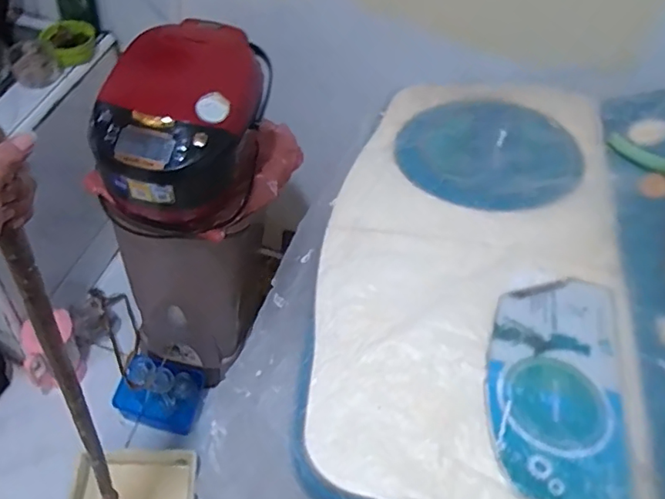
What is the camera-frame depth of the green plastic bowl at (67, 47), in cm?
127.2
